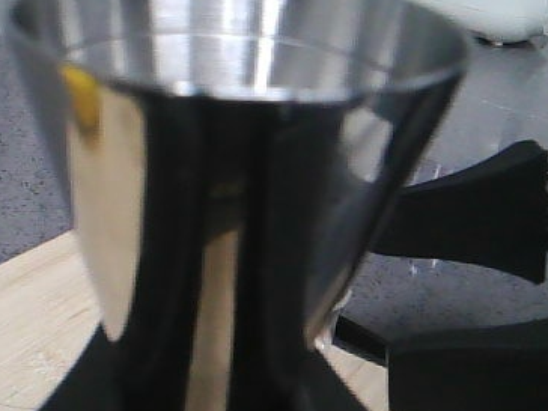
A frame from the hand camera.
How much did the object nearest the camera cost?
The photo can't tell us its price.

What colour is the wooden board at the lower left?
The wooden board is a pale tan colour.

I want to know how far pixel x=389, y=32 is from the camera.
103mm.

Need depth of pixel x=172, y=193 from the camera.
61mm.

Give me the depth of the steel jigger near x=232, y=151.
58mm.

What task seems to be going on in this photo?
A gripper seems to be reaching for or handling a shiny metal cup over a counter.

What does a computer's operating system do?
It manages the computer's hardware and lets other programs run on it.

